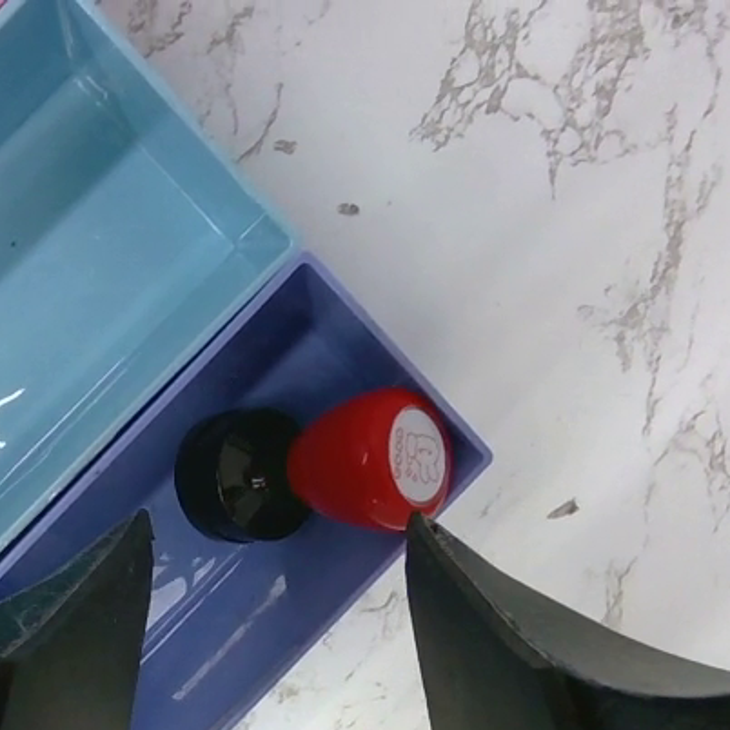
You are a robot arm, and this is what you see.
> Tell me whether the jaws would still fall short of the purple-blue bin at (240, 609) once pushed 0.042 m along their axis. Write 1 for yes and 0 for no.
0
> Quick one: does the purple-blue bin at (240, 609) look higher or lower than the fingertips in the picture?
lower
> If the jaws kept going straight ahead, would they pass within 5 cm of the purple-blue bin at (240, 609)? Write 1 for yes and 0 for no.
0
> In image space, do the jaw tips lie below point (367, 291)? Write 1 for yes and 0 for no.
1
